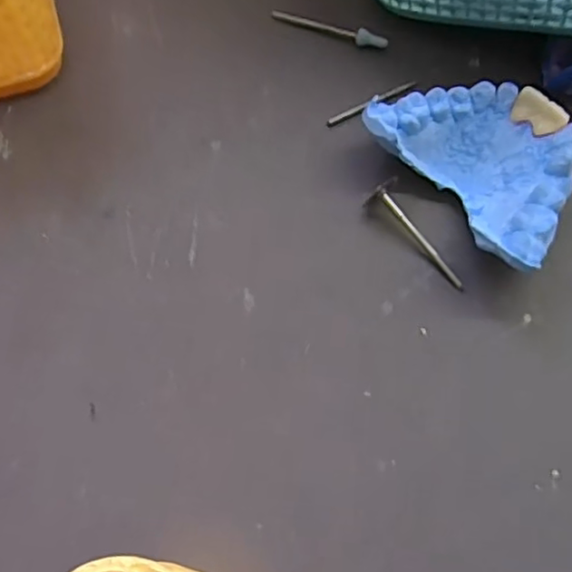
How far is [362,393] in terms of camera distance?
0.189 meters

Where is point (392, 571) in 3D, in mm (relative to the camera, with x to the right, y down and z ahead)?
(31, 84, 169)

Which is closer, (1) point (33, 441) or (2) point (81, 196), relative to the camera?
(1) point (33, 441)

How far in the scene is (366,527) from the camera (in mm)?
173

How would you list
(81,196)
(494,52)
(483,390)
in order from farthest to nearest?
1. (494,52)
2. (81,196)
3. (483,390)

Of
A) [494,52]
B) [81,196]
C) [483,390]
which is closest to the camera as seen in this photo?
[483,390]

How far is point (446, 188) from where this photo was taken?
213 mm

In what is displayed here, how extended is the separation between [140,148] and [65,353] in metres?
0.082

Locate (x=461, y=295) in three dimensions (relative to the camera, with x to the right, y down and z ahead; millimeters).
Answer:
(60, 4, 203)

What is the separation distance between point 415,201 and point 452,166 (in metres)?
0.020

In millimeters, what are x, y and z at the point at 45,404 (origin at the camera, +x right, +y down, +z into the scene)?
(-77, 38, 184)

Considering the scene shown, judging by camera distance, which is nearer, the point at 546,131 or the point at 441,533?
the point at 441,533

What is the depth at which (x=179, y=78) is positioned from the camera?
0.773 ft

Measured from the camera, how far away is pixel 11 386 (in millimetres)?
185

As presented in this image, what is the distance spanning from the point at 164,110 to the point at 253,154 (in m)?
0.039

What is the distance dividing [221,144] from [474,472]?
0.479ft

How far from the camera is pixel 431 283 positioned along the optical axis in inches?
8.06

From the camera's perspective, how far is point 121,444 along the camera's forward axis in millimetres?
181

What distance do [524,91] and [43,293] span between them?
0.177 metres

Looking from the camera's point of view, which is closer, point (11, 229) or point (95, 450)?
point (95, 450)

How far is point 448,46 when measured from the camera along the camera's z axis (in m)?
0.246

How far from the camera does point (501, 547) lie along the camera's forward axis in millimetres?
172

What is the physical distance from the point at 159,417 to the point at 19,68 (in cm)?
13.7
